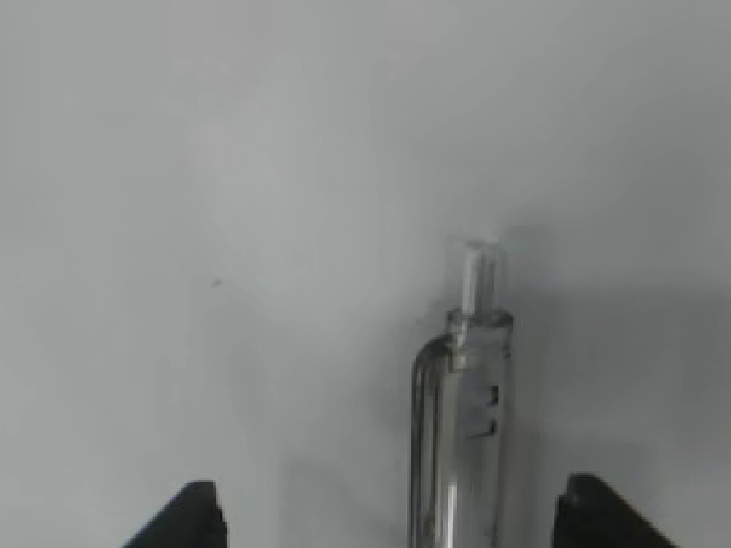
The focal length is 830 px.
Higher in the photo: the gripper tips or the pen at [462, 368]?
The pen at [462, 368].
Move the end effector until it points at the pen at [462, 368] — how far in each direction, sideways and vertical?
Right: 1.3 centimetres and up: 1.2 centimetres.
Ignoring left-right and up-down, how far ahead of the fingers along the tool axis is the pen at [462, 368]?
1.8 centimetres.
